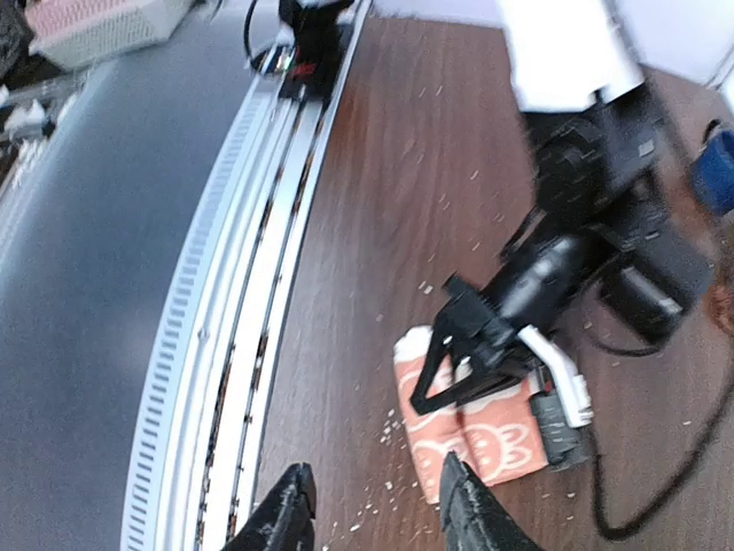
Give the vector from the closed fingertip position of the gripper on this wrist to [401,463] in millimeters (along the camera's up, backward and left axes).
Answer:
(-102, -202, -22)

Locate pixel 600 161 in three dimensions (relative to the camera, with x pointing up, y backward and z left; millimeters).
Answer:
(56, -168, -115)

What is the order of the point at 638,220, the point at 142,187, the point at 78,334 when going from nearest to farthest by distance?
the point at 638,220 → the point at 78,334 → the point at 142,187

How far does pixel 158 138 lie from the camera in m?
0.446

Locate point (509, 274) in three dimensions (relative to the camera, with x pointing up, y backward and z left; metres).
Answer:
(-0.001, -0.253, -0.093)

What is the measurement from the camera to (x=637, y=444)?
0.283 metres

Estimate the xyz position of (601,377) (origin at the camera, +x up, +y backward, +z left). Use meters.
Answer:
(-0.097, -0.311, -0.214)

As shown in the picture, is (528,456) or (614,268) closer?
(614,268)

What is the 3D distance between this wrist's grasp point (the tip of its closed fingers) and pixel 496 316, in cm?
15.9

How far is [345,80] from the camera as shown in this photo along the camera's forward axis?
471mm

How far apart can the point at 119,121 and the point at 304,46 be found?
0.301 meters

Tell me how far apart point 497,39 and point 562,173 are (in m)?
0.453

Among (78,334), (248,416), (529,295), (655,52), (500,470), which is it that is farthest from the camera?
(655,52)

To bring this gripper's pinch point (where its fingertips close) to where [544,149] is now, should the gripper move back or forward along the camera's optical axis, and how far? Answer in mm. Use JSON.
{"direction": "forward", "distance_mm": 103}

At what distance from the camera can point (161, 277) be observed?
0.365 meters

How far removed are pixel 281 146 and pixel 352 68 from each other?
0.538ft

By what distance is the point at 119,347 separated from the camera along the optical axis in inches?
13.22

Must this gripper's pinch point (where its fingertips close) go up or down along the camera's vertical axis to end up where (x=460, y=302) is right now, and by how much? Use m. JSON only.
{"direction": "up", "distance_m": 0.036}

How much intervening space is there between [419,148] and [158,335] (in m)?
0.339

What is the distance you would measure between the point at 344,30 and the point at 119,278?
0.474 m

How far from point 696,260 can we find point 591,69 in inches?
5.05

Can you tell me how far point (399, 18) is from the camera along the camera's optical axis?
53.3 centimetres

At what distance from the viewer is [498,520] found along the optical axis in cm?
6.3

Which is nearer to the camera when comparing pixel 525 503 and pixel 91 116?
pixel 525 503

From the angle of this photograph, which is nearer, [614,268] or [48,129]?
[614,268]

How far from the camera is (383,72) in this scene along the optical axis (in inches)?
18.69

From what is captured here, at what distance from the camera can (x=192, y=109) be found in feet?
1.519
